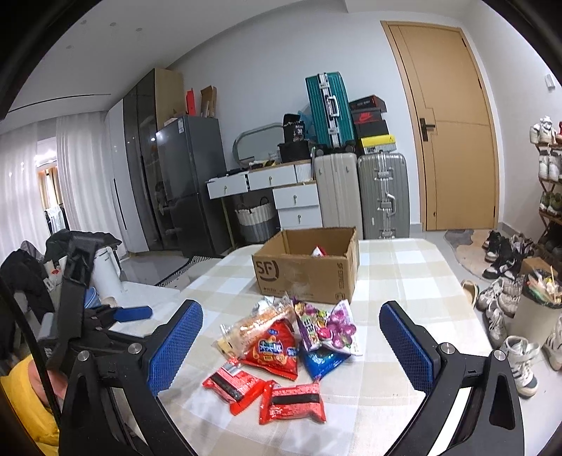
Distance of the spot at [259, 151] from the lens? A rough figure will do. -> Around 7 ft.
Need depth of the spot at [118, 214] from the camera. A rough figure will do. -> Around 10 ft.
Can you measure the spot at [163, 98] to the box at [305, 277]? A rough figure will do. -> Around 10 ft.
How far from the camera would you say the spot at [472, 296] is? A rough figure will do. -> Around 3 ft.
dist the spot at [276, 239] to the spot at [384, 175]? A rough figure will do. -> Around 4 ft.
